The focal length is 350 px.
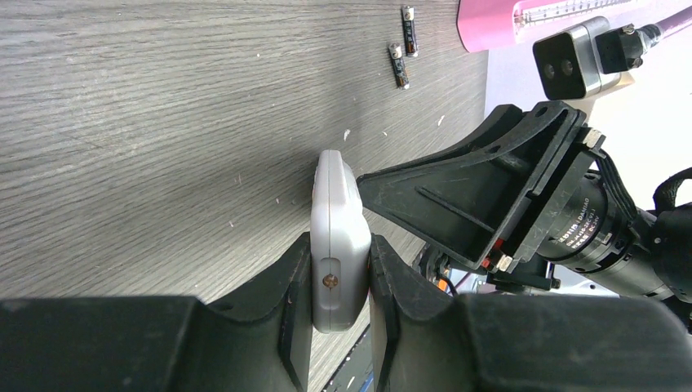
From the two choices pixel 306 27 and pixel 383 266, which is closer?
pixel 383 266

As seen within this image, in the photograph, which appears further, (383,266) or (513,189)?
(513,189)

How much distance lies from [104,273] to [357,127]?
190 mm

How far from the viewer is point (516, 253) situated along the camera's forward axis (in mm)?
197

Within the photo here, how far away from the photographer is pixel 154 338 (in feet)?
0.105

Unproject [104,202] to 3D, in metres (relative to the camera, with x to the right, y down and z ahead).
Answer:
(-0.086, 0.002, 0.125)

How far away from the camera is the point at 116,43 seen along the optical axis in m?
0.121

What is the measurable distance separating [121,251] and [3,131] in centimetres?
5.3

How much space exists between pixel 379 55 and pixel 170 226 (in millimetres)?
212

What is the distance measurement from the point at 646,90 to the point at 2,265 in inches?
30.79

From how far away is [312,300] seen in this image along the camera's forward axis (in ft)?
0.389

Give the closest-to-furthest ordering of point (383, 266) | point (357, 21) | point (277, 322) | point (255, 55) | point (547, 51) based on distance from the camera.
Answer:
1. point (277, 322)
2. point (383, 266)
3. point (255, 55)
4. point (547, 51)
5. point (357, 21)

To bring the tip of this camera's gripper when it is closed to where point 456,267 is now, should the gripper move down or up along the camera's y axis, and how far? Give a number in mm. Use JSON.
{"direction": "down", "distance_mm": 87}

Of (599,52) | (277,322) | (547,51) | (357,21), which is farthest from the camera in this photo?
(357,21)

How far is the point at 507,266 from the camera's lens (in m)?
0.200

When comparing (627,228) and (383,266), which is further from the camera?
(627,228)

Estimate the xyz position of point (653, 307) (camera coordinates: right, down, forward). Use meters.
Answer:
(0.030, 0.011, 0.034)

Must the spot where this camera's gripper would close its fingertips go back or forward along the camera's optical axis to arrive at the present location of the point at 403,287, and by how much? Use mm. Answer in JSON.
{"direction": "back", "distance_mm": 65}

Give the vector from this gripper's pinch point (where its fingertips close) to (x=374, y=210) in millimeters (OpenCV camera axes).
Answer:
(20, -11, 56)

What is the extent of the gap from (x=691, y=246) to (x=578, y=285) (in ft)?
0.930

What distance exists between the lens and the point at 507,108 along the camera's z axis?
9.19 inches

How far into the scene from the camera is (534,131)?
0.182m

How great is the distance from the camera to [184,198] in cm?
15.2

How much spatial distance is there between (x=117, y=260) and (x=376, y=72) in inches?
8.92

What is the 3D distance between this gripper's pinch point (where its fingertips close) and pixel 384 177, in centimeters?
6.7

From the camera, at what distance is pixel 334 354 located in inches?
11.51

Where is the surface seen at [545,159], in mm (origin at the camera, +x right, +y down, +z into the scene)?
(106, -20, 185)
